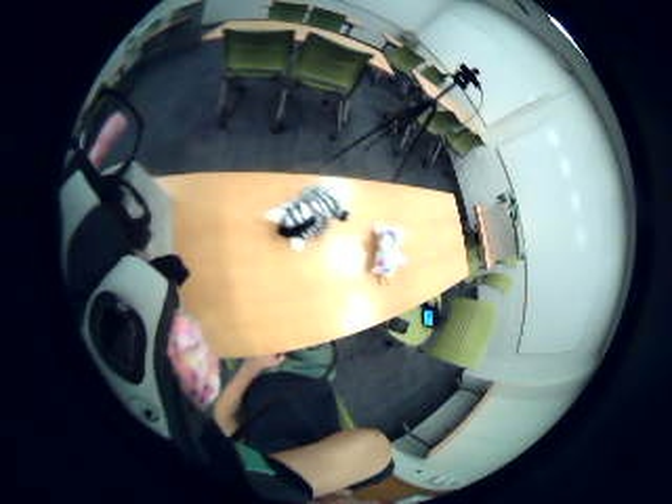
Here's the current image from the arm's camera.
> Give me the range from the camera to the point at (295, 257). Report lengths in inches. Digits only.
15.2
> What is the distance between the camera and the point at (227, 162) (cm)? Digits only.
93.5
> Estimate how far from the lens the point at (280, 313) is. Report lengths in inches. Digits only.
13.9
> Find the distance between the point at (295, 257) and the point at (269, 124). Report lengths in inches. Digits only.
54.3
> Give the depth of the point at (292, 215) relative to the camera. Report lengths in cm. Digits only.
32.4
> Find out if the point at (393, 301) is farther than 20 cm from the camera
yes
